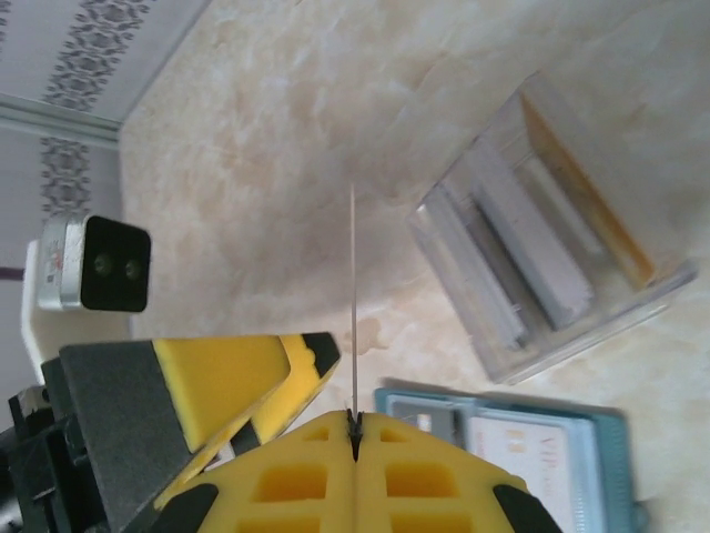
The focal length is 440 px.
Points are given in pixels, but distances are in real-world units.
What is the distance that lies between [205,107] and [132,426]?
0.484 m

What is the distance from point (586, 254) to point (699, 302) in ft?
0.171

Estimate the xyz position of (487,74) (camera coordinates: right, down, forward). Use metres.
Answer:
(0.081, -0.120, 0.266)

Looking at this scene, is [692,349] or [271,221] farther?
[271,221]

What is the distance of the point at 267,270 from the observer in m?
0.429

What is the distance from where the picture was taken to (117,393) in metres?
0.130

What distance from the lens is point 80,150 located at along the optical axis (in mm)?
775

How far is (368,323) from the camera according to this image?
1.097ft

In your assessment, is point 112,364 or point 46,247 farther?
point 46,247

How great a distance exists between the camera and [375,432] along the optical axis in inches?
3.18

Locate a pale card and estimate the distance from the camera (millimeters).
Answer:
(533,454), 233 millimeters

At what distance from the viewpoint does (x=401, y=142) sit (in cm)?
31.4

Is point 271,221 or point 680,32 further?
point 271,221

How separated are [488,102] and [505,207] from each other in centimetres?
10.9

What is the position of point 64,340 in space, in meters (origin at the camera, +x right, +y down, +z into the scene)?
(-0.120, 0.029, 0.179)

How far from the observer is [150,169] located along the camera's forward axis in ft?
2.141

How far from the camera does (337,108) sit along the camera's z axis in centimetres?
36.1

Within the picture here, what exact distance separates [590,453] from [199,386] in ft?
0.630
